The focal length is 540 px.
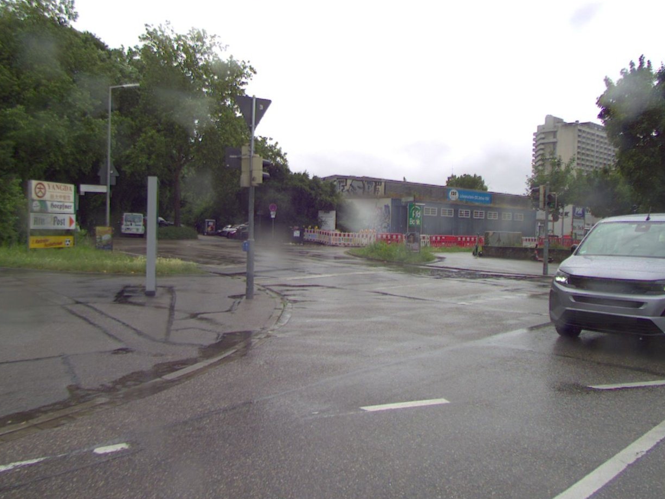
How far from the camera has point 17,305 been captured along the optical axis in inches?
350

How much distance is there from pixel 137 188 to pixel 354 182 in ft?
76.2

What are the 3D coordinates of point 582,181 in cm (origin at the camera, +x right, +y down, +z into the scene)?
(1646, -434, 3704)

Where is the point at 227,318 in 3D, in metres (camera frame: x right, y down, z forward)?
(-1.81, 1.13, 9.14)

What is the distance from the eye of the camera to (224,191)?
235 feet

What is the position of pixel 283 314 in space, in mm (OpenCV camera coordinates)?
(-923, 1149, 9968)

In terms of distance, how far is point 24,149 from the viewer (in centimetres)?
3774

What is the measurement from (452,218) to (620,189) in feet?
53.9

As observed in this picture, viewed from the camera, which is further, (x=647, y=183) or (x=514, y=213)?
(x=514, y=213)

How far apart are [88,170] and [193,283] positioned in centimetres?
2753

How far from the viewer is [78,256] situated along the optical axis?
1733 cm

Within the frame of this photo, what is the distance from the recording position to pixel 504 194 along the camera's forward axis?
68095 mm

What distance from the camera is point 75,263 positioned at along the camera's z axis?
1548 centimetres

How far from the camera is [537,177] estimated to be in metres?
37.5

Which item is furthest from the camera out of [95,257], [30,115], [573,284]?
[30,115]

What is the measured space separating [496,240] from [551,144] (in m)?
9.78

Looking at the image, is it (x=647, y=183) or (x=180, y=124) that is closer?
(x=647, y=183)

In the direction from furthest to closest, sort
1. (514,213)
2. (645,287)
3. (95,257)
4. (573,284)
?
(514,213) > (95,257) > (573,284) > (645,287)

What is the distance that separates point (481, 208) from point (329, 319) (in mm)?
53367

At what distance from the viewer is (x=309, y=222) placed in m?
46.2

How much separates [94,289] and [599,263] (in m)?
9.62

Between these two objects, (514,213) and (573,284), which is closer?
(573,284)

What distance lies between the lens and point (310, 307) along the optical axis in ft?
35.8
